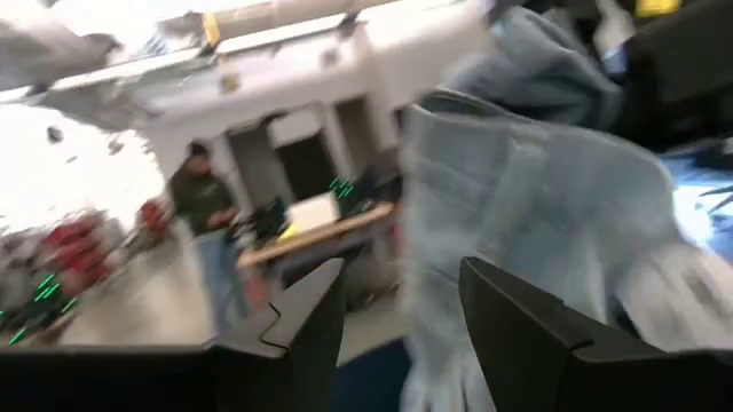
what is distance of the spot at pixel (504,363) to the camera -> ~7 cm.
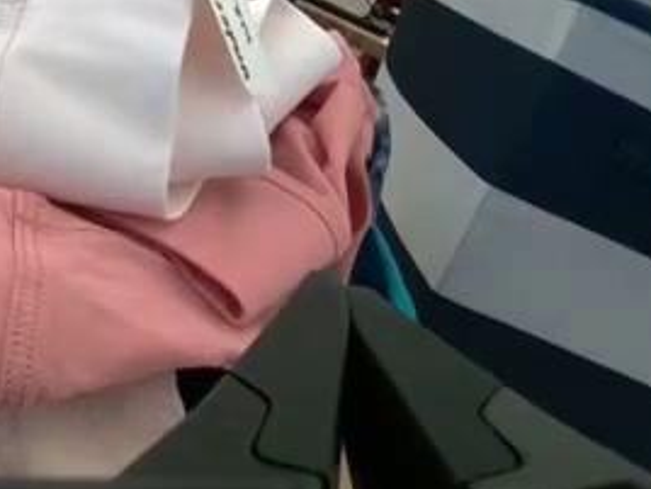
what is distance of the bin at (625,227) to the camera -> ~40 cm.
